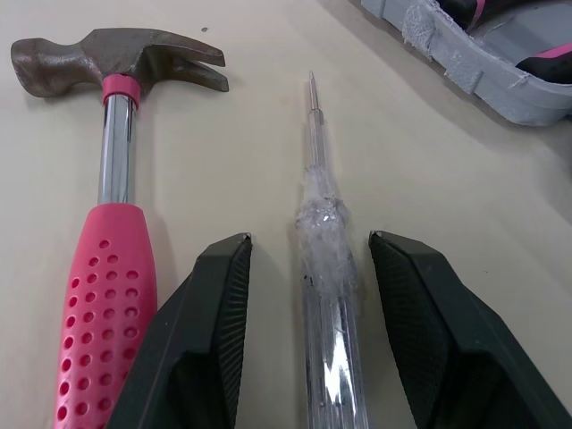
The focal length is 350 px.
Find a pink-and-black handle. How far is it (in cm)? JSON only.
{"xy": [110, 307], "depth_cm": 8.3}
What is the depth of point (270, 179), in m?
0.117
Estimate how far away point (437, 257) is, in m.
0.075
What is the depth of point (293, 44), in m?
0.155
